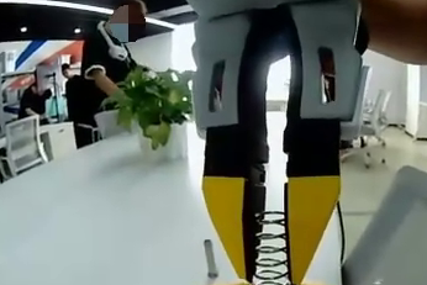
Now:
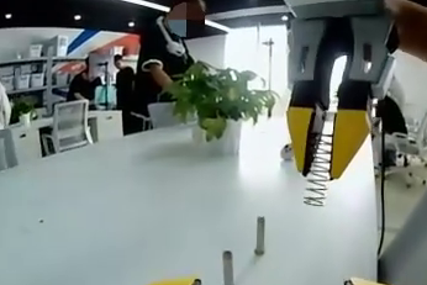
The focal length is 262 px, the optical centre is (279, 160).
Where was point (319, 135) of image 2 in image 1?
moved
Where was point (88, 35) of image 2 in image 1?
[35, 46]
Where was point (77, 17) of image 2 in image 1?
[23, 29]
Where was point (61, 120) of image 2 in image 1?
[13, 140]
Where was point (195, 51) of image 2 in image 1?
[139, 52]
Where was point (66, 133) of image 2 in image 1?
[20, 153]
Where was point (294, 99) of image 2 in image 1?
moved
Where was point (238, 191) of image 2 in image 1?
[190, 200]
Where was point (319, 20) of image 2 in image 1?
[238, 17]
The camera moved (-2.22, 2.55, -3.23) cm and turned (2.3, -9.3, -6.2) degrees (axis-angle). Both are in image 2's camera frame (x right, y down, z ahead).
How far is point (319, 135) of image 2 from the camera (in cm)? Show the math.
Same point in image 1: it moved, so can't triangulate
Depth by eye ≈ 18.7 cm
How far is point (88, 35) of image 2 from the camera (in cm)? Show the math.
Same point in image 1: (35, 46)
Lens distortion: too large to triangulate
Depth by eye ≈ 378.4 cm
